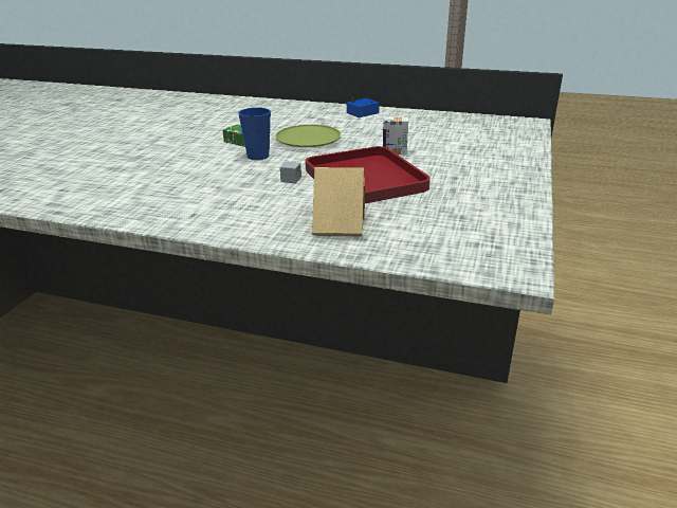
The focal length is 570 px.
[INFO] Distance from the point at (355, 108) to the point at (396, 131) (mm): 298 mm
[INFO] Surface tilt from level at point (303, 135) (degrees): 0°
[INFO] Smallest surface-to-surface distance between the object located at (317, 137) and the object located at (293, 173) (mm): 152 mm
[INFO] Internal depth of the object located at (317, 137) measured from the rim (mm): 9 mm
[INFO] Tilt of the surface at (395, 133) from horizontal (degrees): 90°
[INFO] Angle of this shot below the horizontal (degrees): 30°
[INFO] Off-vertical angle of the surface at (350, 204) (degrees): 45°
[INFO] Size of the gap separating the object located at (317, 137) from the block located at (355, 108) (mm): 126 mm
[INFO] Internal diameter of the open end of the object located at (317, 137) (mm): 147 mm
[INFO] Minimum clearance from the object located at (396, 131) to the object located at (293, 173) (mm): 209 mm
